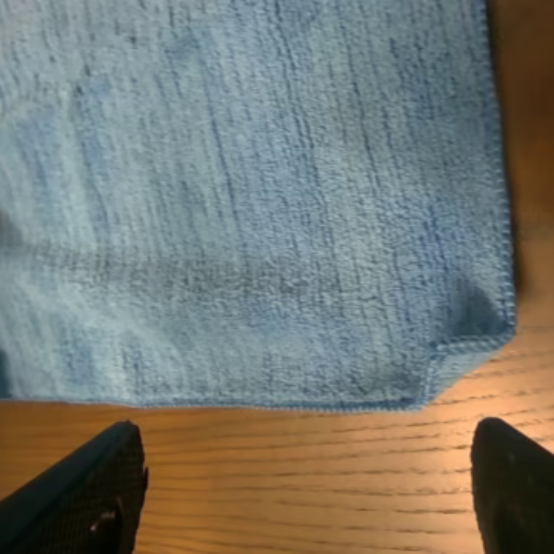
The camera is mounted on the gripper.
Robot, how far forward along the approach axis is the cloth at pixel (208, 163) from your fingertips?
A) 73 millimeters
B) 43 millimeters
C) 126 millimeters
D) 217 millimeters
C)
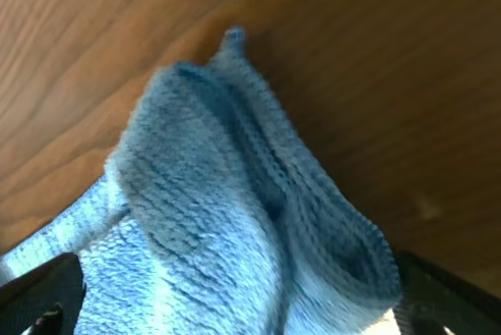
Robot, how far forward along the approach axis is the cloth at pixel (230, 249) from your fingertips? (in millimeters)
8 millimeters
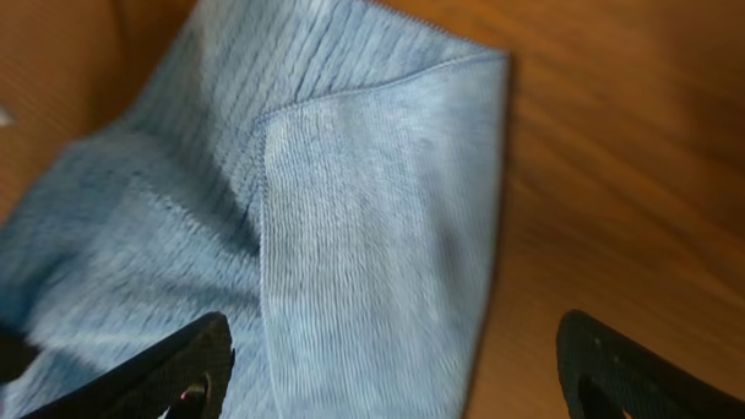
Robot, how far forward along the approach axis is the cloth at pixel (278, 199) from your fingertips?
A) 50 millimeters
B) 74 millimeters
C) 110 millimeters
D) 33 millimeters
C)
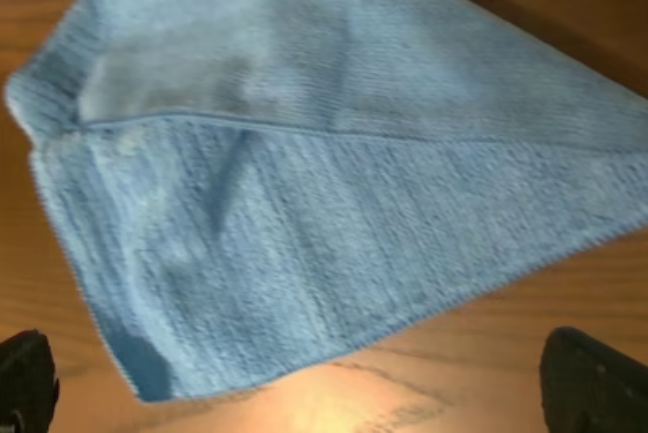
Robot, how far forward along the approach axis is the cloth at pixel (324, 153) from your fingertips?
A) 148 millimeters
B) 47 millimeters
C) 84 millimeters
A)
